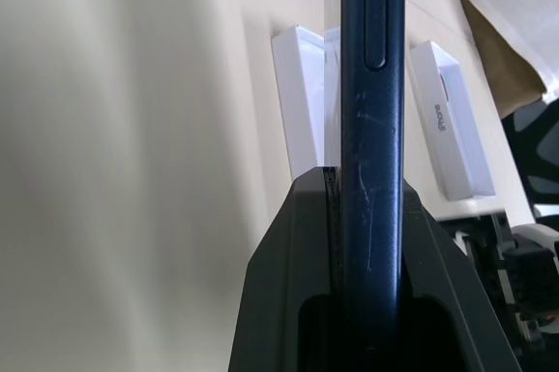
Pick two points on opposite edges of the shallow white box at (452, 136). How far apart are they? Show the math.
Actual span ≈ 16.8 cm
Edges: (426, 42), (469, 197)
Apparent span = √((469 - 426)² + (197 - 42)²) = 161 px
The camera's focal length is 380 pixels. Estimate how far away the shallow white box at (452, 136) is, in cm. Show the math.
Depth = focal length × actual span / apparent span = 380 × 16.8 / 161 = 39.7 cm
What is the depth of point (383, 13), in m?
0.060
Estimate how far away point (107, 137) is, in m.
0.131
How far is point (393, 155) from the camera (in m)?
0.060
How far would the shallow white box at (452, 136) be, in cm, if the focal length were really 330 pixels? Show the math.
Depth = focal length × actual span / apparent span = 330 × 16.8 / 161 = 34.4 cm
